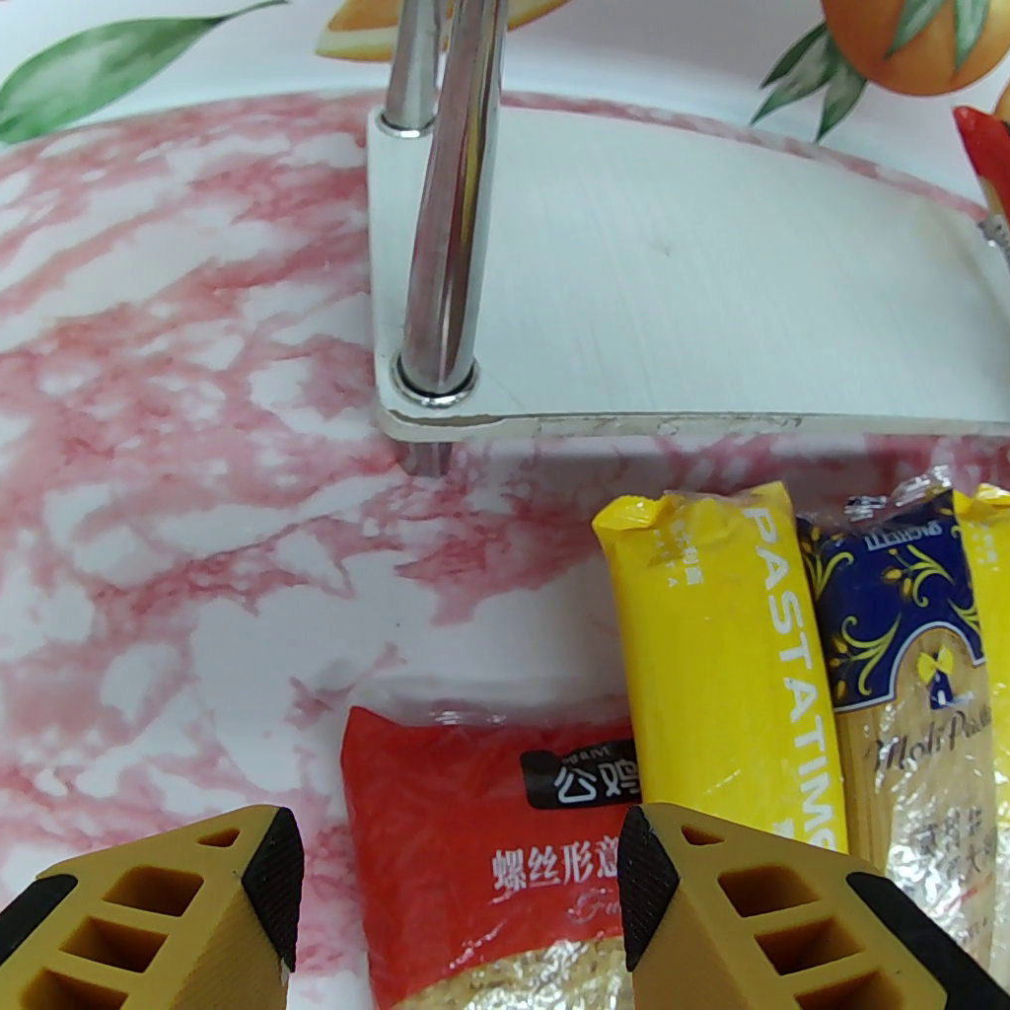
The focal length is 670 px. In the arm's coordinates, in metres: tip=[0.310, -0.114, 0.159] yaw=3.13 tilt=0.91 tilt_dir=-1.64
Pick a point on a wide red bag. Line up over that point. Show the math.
Wide red bag: pixel (475, 848)
Where the gripper would land: (397, 807)
Offset right in the picture ≈ 0.024 m
Offset up in the picture ≈ -0.013 m
Picture right, in the arm's axes = (cos(yaw), sin(yaw)) = (cos(3.13), sin(3.13)) = (-1.000, 0.012)
Picture up, in the arm's axes = (-sin(yaw), cos(yaw)) = (-0.012, -1.000)
Move = offset right * picture right + offset up * picture up = 0.024 * (-1.000, 0.012) + (-0.013) * (-0.012, -1.000) = (-0.024, 0.013) m
Target = tip + move = (0.310, -0.114) + (-0.024, 0.013) = (0.286, -0.101) m
Length of the move = sqrt((-0.024)^2 + 0.013^2) = 0.027 m
Lined up before the move (within 0.02 m)? 0.027 >= 0.02, so no
